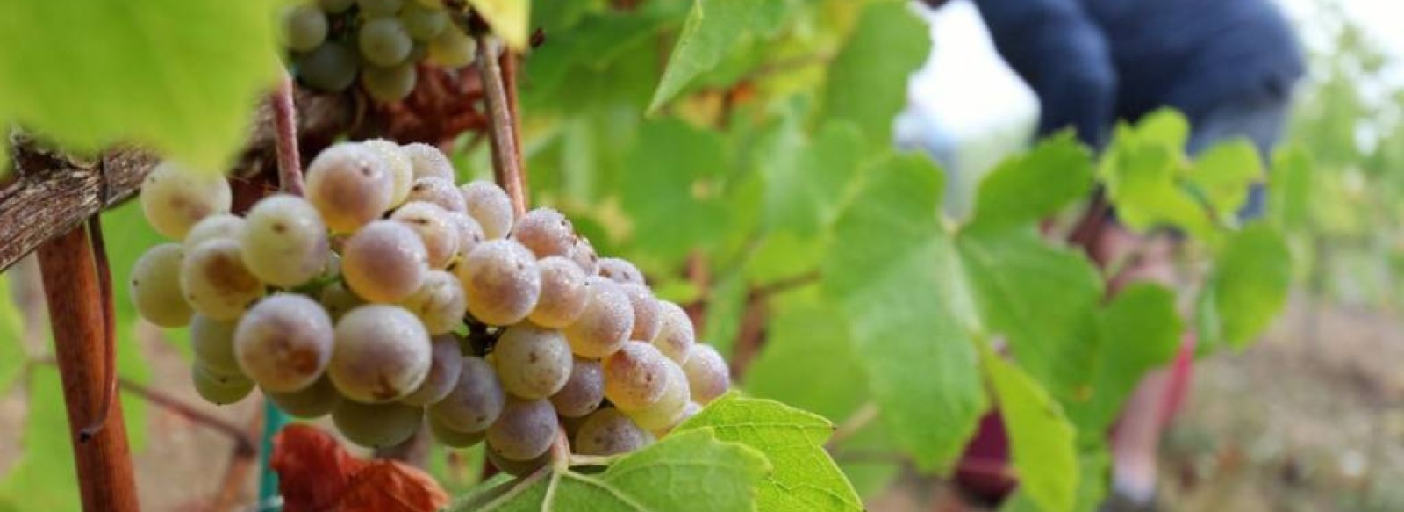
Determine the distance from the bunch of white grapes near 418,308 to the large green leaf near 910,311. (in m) 0.399 metres
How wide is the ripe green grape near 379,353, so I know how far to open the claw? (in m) 0.015 metres
